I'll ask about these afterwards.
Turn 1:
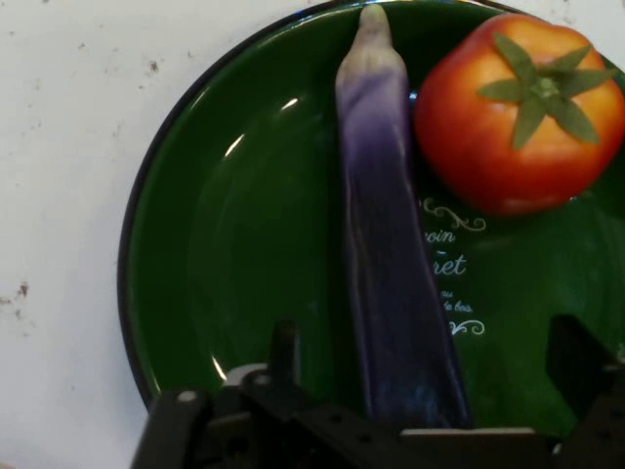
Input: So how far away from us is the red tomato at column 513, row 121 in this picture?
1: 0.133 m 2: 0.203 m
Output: 2: 0.203 m
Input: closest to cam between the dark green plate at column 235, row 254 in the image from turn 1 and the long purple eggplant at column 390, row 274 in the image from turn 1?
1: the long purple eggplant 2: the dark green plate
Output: 1: the long purple eggplant
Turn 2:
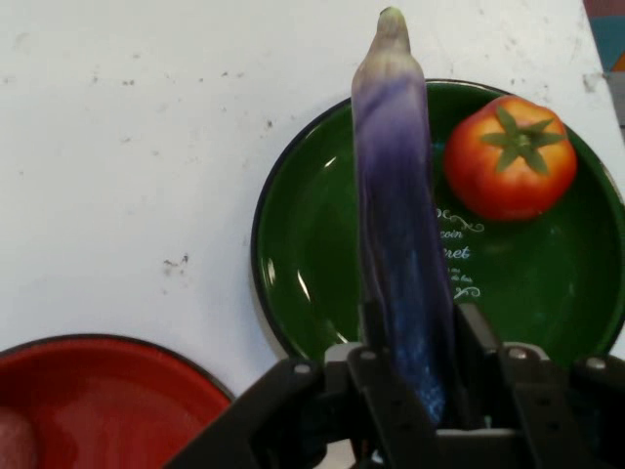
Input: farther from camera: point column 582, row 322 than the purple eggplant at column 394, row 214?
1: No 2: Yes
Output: 2: Yes
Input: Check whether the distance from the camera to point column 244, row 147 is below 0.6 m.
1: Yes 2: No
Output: 1: Yes
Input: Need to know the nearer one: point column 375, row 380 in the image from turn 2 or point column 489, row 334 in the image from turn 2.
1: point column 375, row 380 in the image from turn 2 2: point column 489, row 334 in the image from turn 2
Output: 1: point column 375, row 380 in the image from turn 2
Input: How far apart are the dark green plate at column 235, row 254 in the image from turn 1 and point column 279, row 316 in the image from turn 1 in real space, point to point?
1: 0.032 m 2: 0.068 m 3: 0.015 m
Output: 1: 0.032 m
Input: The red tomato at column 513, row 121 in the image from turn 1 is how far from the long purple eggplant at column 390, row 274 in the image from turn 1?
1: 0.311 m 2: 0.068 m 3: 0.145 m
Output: 2: 0.068 m
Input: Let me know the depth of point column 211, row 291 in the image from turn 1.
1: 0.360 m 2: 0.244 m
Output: 2: 0.244 m
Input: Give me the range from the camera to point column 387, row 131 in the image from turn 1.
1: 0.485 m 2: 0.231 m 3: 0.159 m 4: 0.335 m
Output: 2: 0.231 m
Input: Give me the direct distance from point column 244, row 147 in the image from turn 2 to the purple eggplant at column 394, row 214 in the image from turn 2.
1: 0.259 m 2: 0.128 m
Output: 1: 0.259 m
